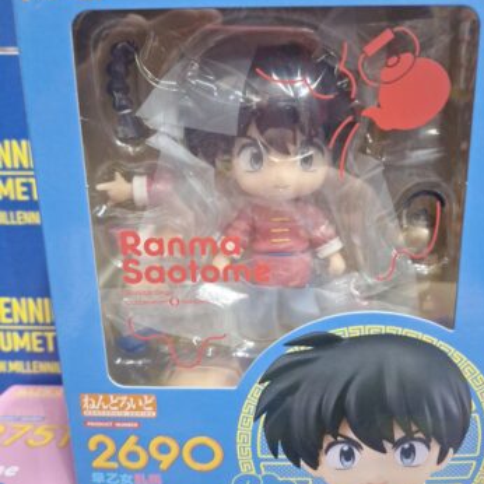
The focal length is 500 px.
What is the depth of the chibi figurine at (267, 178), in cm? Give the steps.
Edges: (113, 202), (298, 43)
Physical size ≈ 8.5 cm
Apparent size = √((298 - 113)² + (202 - 43)²) = 244 px
Depth = focal length × physical size / apparent size = 500 × 8.5 / 244 = 17.4 cm
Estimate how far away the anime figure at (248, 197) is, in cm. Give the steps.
Edges: (94, 195), (463, 195)
Physical size ≈ 12.9 cm
Apparent size = 463 - 94 = 369 px
Depth = focal length × physical size / apparent size = 500 × 12.9 / 369 = 17.5 cm
